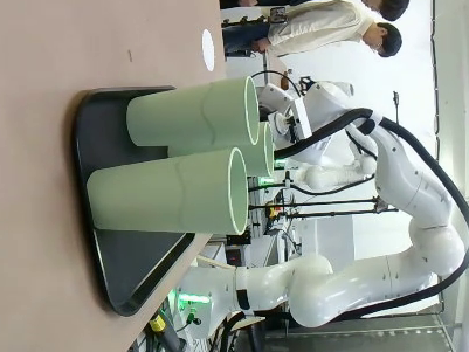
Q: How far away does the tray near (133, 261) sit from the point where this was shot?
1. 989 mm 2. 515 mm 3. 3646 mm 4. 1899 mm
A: 2
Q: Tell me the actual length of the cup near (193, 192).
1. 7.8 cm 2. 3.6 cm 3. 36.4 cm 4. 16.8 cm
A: 4
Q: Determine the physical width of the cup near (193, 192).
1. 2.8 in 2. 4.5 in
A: 1
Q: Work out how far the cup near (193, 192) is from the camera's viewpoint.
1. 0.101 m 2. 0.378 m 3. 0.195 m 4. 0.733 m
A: 2
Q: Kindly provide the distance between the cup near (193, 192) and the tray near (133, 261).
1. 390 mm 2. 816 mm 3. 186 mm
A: 3
